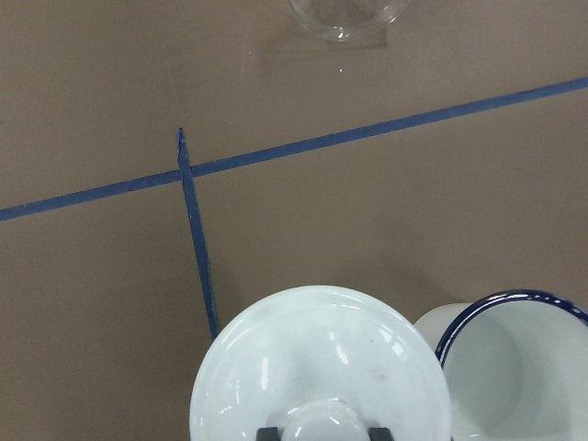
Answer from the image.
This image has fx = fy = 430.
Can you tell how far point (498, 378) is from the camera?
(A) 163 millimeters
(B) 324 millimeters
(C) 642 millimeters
B
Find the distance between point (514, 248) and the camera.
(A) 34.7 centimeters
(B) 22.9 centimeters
A
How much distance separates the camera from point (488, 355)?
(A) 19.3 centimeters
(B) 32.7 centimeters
B
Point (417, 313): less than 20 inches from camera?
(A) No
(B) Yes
B
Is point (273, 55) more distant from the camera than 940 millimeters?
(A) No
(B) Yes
A
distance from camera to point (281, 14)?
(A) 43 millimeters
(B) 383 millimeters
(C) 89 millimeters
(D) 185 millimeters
B
